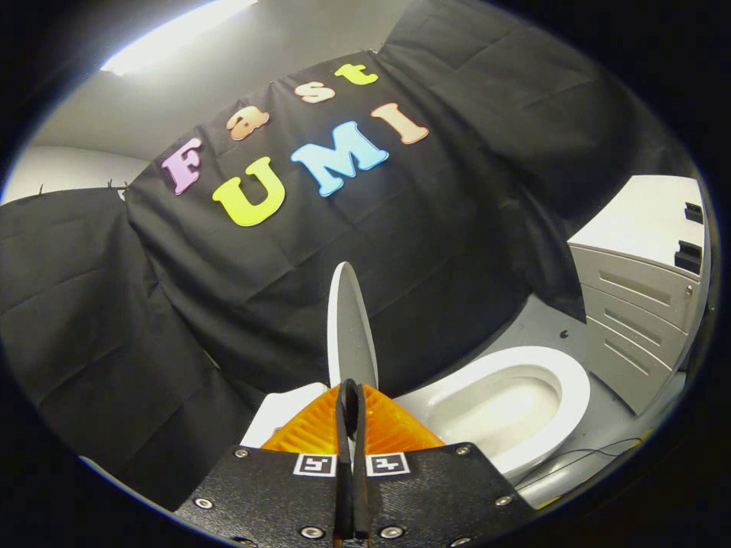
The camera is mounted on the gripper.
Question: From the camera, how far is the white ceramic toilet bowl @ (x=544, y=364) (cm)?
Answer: 36.4 cm

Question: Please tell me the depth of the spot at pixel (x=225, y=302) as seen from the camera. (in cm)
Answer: 91.5 cm

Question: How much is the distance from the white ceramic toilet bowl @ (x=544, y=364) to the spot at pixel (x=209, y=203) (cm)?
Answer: 130.0 cm

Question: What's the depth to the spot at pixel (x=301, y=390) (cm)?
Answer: 53.8 cm

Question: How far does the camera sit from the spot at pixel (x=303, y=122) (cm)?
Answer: 95.5 cm

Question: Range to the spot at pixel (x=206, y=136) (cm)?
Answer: 87.8 cm

